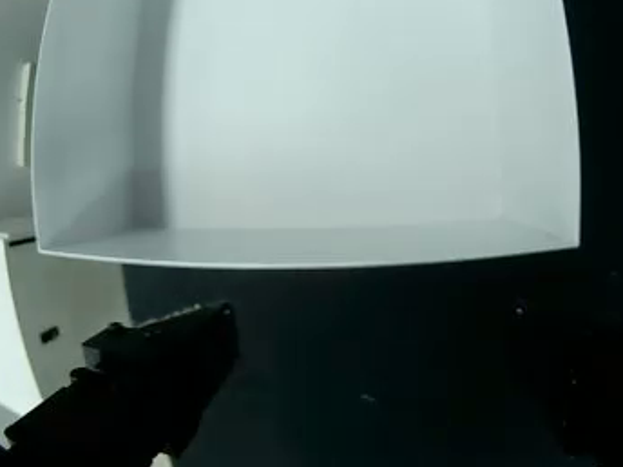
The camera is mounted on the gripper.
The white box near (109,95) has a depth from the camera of 31.9 cm.
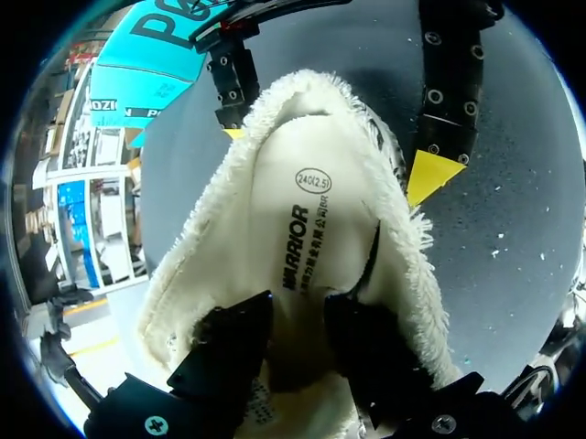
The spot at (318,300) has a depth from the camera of 9.3 cm.
